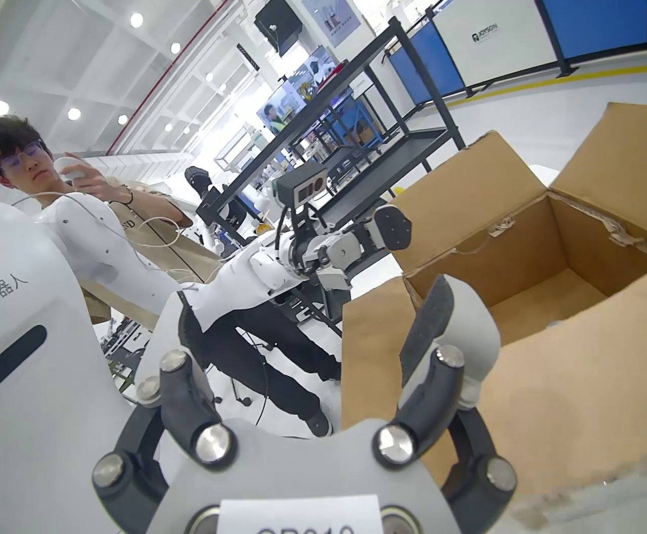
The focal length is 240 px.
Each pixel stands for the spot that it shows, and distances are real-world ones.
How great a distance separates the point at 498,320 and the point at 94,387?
57.8 cm

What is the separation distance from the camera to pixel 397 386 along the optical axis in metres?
0.270

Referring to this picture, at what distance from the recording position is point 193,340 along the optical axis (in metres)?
0.093

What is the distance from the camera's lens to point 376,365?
0.301 meters

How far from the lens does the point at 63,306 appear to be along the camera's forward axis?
0.859ft

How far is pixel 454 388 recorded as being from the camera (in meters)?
0.065

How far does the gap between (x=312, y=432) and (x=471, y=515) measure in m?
1.245

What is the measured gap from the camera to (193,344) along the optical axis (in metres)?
0.090

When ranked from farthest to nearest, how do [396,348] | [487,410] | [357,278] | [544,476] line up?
[357,278], [396,348], [487,410], [544,476]

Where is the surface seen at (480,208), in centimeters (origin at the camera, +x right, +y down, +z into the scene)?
(24.6, -8.4, 34.9)

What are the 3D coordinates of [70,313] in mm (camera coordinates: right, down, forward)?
(-281, 55, 266)

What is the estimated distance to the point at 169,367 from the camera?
0.074 m

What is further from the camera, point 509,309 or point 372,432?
point 509,309

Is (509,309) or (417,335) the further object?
(509,309)

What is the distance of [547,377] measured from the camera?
7.48 inches

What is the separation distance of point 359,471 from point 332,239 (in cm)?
28.5

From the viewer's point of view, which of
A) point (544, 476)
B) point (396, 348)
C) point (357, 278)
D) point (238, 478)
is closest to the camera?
point (238, 478)

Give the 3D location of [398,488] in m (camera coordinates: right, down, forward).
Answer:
(0.018, 0.048, 0.050)

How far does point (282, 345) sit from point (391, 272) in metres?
0.642

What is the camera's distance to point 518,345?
22.5 cm

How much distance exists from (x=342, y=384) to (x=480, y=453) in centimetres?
25.8

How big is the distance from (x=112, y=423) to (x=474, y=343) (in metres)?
0.406

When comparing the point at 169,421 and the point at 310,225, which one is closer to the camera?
the point at 169,421
